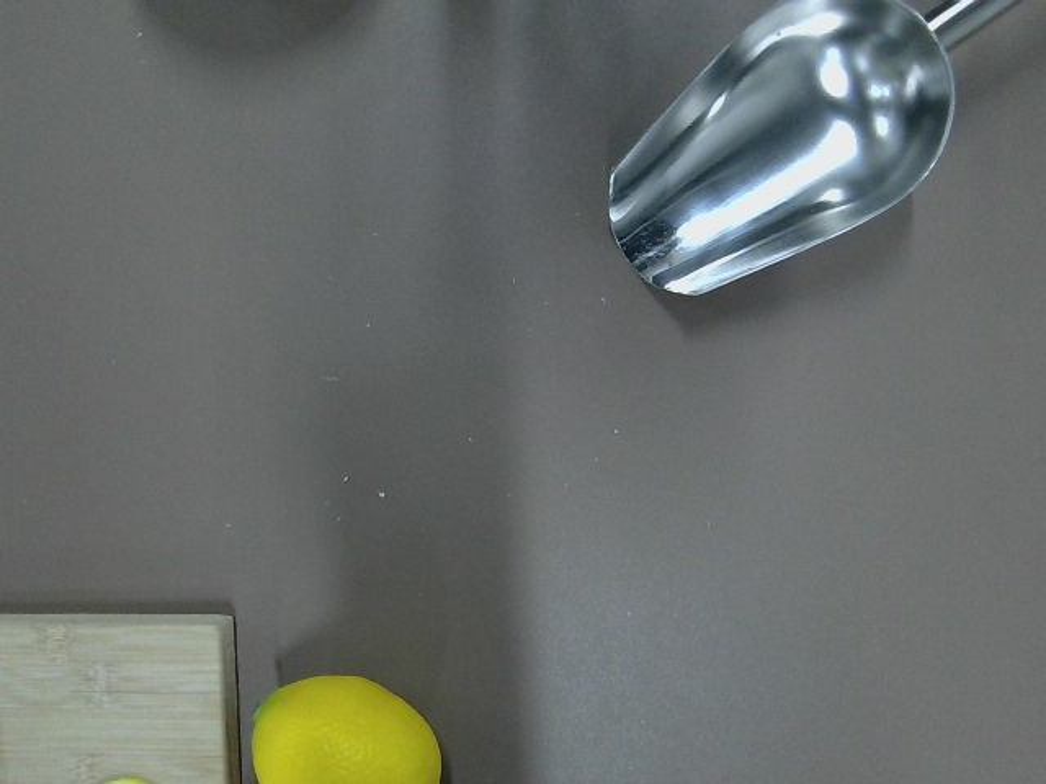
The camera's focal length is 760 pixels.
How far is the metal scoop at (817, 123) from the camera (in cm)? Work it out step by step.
Physical size ~ 9.7 cm
Edge pixels: (742, 33), (887, 208)
Size in the image = sqrt((887 - 742)**2 + (208 - 33)**2) = 227 px
Distance = focal length * physical size / size in the image = 760 * 9.7 / 227 = 32.5 cm
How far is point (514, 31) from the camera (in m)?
0.36
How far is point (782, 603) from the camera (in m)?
0.35
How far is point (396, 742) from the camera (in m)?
0.33
